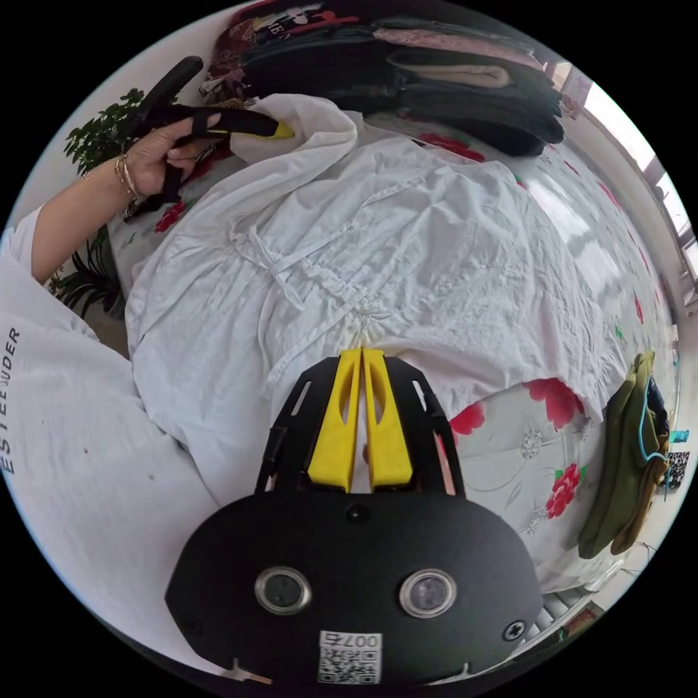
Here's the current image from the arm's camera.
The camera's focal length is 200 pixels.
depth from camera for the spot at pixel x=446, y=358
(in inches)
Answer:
~6.4 in
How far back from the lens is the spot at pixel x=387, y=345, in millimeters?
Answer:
~167 mm
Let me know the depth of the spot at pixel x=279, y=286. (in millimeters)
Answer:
~181 mm
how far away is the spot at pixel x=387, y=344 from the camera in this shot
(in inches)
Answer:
~6.6 in
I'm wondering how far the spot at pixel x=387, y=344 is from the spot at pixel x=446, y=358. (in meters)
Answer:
~0.053 m
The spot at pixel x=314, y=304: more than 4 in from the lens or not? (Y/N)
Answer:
Y
